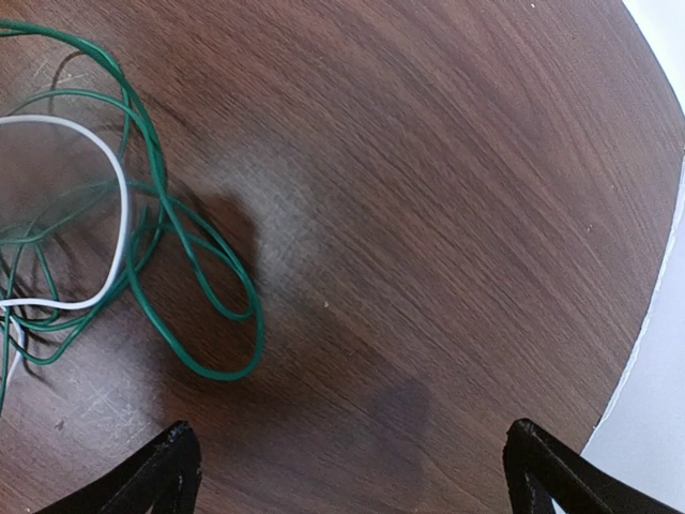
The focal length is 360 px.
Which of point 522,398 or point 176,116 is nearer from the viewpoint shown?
point 176,116

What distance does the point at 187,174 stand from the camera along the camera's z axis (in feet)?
0.359

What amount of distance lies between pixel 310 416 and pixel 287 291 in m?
0.048

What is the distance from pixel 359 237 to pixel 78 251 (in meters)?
0.099

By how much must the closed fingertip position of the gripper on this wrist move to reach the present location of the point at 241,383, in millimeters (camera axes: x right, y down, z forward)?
(-38, -10, 24)

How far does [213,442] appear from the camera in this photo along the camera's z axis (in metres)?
0.113

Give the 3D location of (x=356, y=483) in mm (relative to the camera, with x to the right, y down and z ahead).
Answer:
(4, 96, 132)

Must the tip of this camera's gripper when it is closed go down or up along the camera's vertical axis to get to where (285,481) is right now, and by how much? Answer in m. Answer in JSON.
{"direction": "down", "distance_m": 0.034}

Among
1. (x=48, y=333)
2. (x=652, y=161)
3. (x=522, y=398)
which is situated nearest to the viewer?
(x=48, y=333)

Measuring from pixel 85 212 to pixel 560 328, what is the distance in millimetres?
221

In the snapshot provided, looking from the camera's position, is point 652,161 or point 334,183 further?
point 652,161

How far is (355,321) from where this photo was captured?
0.130 meters

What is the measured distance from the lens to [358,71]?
0.422 ft

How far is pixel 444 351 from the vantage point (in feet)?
0.473

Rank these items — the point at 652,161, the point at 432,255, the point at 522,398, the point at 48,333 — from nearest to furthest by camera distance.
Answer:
1. the point at 48,333
2. the point at 432,255
3. the point at 522,398
4. the point at 652,161

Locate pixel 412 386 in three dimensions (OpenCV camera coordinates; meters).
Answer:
(0.026, 0.053, 0.139)

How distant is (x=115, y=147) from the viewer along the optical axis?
10.0 centimetres

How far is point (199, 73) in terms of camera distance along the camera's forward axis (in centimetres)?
10.9

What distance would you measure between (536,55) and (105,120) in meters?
0.210

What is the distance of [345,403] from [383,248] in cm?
6.0

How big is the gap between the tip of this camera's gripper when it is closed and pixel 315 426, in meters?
0.038

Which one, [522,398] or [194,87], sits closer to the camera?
[194,87]

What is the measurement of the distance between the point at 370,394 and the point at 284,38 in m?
0.140

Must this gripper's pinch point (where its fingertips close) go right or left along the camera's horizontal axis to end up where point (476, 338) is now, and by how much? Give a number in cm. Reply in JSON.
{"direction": "right", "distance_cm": 5.5}

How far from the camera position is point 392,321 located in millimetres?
135

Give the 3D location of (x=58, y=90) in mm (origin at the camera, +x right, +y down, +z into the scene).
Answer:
(-102, -58, 90)

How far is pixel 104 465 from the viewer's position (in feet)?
0.322
